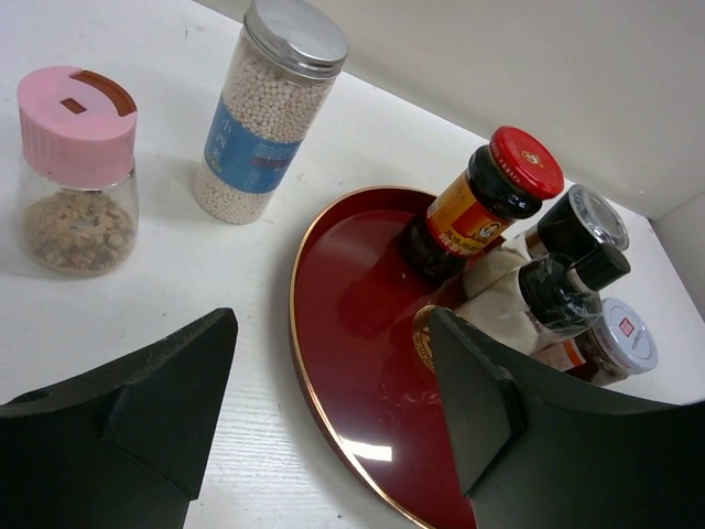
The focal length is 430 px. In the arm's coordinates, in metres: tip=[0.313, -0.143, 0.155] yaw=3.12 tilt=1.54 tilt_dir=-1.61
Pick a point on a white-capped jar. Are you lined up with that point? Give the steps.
White-capped jar: at (290, 54)
Spot straight below the gripper: (220, 430)
Error right in the picture ≈ -0.031 m, ignoring height (the point only appears right of the landing spot because of the viewpoint)
Error up in the picture ≈ 0.145 m
Picture right, in the arm's axes = (cos(yaw), sin(yaw)) = (cos(3.12), sin(3.12)) = (-1.000, 0.022)
Picture up, in the arm's axes = (-sin(yaw), cos(yaw)) = (-0.022, -1.000)
Move = error right × picture right + error up × picture up = -0.031 × (-1.000, 0.022) + 0.145 × (-0.022, -1.000) = (0.028, -0.146) m
Goal = tip + move = (0.313, -0.143) + (0.028, -0.146) = (0.341, -0.289) m
Length of the move = √(0.028² + (-0.146)²) = 0.149 m
Lined up (within 0.02 m)? 0.149 ≥ 0.02, so no
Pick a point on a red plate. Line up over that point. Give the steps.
Red plate: at (370, 390)
Spot straight below the gripper: (220, 430)
Error right in the picture ≈ 0.100 m
Error up in the picture ≈ 0.041 m
Picture right, in the arm's axes = (cos(yaw), sin(yaw)) = (cos(3.12), sin(3.12)) = (-1.000, 0.022)
Picture up, in the arm's axes = (-sin(yaw), cos(yaw)) = (-0.022, -1.000)
Move = error right × picture right + error up × picture up = 0.100 × (-1.000, 0.022) + 0.041 × (-0.022, -1.000) = (-0.101, -0.039) m
Goal = tip + move = (0.313, -0.143) + (-0.101, -0.039) = (0.212, -0.182) m
Length of the move = √((-0.101)² + (-0.039)²) = 0.108 m
Lined up before moving (within 0.02 m)? 0.108 ≥ 0.02, so no
